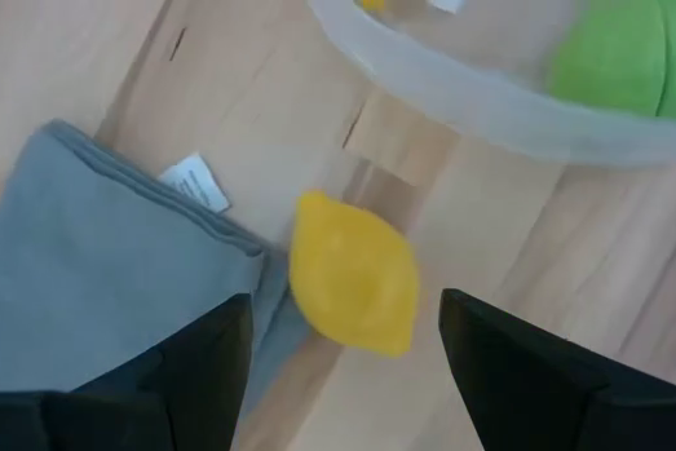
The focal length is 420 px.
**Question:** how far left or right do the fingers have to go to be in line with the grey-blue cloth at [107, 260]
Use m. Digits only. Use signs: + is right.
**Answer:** -0.086

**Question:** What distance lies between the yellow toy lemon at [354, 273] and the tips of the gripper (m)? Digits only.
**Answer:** 0.022

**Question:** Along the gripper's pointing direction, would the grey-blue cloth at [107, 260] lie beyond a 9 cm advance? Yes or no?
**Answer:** no

